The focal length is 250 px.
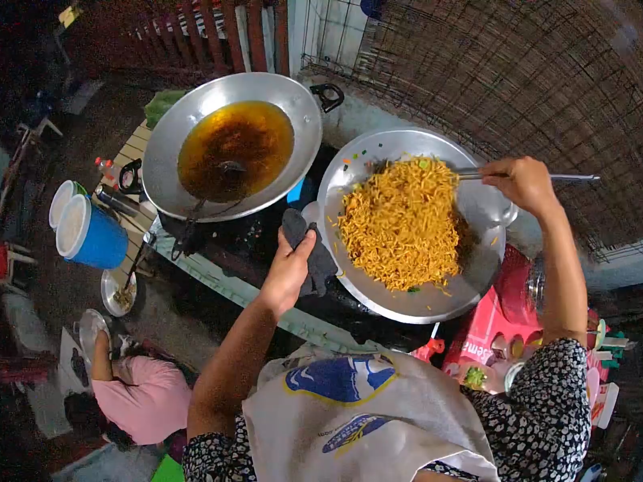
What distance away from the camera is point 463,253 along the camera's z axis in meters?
0.447

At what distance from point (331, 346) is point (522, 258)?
0.696 metres

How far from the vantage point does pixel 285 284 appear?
0.306m

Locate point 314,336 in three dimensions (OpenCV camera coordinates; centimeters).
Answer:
(-1.9, 22.4, 55.1)

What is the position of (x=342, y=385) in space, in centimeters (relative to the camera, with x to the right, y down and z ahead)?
(1.8, 15.4, 23.1)

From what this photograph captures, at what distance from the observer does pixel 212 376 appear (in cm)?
28.0

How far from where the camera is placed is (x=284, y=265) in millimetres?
310

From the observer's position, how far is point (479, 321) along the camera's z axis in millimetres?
557

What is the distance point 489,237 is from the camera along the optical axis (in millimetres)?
426

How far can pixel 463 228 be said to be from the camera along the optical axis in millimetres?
456

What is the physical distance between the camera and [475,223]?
45.0 centimetres

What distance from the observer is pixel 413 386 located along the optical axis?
204 mm

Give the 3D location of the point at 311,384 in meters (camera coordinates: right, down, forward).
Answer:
(-0.014, 0.154, 0.234)
